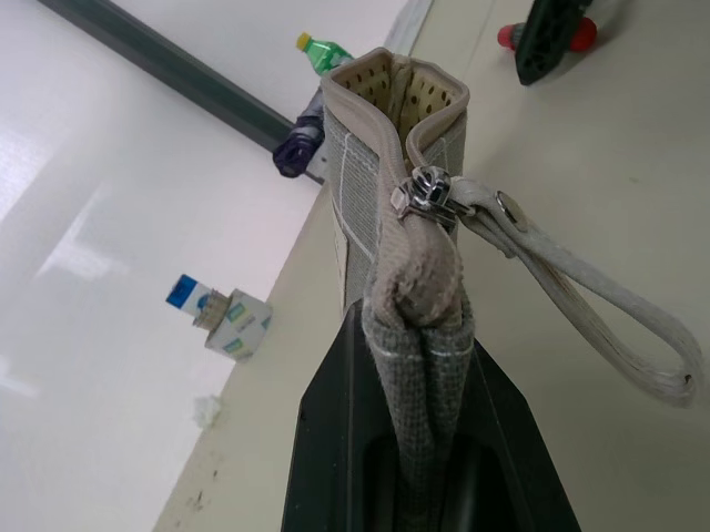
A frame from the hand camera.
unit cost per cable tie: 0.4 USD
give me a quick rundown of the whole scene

A dark gripper holds a grey fabric zip pouch with a strap over a pale tabletop. Behind it are a green bottle with a yellow cap, a dark purple bundle and a roll with a blue-and-white item by a glossy white surface. A red and black object sits near the top right.

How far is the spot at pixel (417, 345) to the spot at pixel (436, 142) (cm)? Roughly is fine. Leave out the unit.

7

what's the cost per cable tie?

Each cable tie costs 0.4 USD.

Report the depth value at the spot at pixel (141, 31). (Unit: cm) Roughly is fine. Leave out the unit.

89

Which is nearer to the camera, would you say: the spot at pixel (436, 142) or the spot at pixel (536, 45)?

spot at pixel (436, 142)

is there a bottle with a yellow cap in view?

Yes, a green one.

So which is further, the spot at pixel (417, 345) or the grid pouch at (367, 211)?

grid pouch at (367, 211)

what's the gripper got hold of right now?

It's holding a grey fabric pouch with a zipper and a wrist strap.

